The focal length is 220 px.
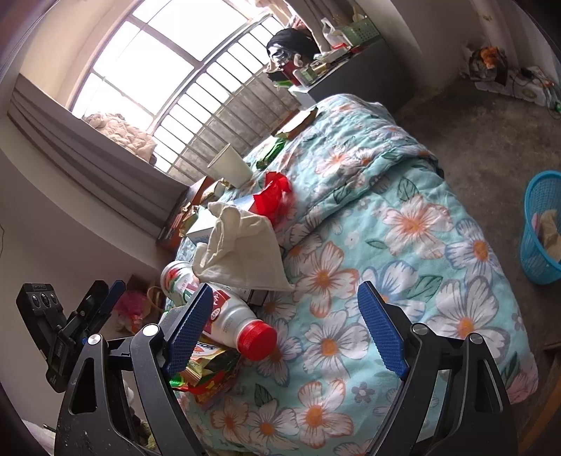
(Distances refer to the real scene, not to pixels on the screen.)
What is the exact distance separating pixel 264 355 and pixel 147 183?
5.061 ft

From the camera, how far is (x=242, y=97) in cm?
190.5

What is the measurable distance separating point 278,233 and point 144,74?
8.708ft

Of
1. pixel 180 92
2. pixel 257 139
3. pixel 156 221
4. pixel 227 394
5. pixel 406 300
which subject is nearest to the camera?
pixel 406 300

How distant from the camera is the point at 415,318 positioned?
0.129 m

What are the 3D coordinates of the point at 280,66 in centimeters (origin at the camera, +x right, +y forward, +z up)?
(-3.5, 92.5, 89.5)

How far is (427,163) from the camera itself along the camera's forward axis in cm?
20.1

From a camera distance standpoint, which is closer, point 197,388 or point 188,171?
point 197,388

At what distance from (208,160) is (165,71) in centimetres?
124.3

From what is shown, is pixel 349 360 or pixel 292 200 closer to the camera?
pixel 349 360

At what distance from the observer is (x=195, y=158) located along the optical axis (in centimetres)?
223.6

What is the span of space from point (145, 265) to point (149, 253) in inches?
4.12

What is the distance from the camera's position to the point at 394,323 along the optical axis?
2.95 inches

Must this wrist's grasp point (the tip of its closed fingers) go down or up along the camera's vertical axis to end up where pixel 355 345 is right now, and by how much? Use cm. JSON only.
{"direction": "down", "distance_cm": 5.8}

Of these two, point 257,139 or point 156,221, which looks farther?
point 257,139

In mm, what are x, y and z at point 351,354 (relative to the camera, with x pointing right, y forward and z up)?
(53, 149, -101)

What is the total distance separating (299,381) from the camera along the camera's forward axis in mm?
166

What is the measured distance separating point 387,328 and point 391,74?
1262 millimetres

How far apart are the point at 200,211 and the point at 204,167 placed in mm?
2011

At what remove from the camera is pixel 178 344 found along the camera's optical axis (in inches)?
2.70

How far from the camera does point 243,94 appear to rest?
6.199ft

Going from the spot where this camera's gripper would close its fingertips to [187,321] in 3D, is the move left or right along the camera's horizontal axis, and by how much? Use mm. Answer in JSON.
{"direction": "left", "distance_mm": 44}

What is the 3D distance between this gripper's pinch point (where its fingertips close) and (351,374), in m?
0.092

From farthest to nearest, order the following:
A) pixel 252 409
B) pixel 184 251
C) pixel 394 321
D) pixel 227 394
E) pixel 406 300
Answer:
pixel 184 251, pixel 227 394, pixel 252 409, pixel 406 300, pixel 394 321

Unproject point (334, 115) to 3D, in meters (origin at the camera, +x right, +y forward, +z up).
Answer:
(0.085, 0.341, 0.206)

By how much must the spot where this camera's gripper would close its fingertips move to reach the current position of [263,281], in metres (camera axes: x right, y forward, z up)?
(-0.027, 0.109, -0.021)

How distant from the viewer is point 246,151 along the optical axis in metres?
2.306
